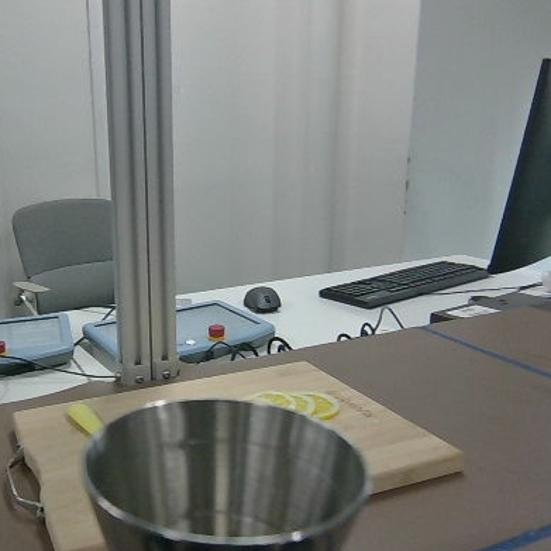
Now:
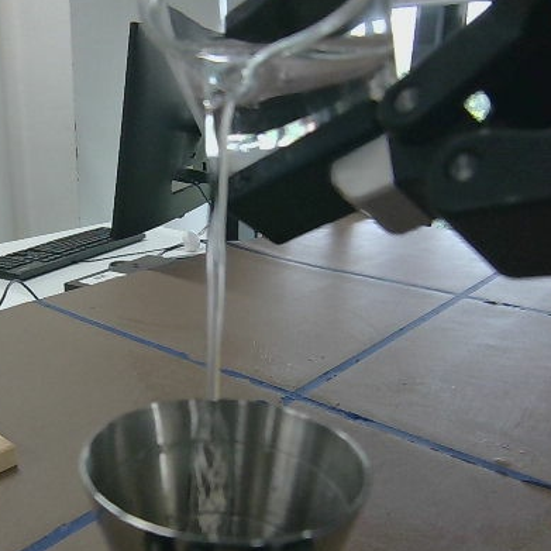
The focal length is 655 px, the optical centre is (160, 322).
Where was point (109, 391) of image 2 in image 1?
[531, 419]
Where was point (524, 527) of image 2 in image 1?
out of view
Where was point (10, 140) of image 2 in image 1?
[337, 173]
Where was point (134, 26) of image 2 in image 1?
[543, 62]
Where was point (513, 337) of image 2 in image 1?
out of view
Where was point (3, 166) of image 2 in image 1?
[326, 199]
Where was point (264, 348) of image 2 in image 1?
out of view
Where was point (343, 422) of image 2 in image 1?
out of view
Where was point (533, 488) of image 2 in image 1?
out of view
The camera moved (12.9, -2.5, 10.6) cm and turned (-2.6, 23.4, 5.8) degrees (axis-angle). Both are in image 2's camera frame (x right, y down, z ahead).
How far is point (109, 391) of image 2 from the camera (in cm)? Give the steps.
Same point in image 1: (531, 419)
Lens distortion: small
Corrected for the turn = (531, 419) rotated by (2.6, -23.4, -5.8) degrees = (235, 358)
Parallax in x = 235 - 109 = 126 px
Pixels from centre = 235 - 160 = 75 px
Depth = (focal length * move right - pixels from centre * move ahead) / parallax = (655 * 12.9 - 75 * 10.6) / 126 = (8449.5 - 795) / 126 = 7654.5 / 126 = 60.8 cm
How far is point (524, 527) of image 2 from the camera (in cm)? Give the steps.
Same point in image 1: out of view, so can't triangulate
Depth ≈ 41.6 cm
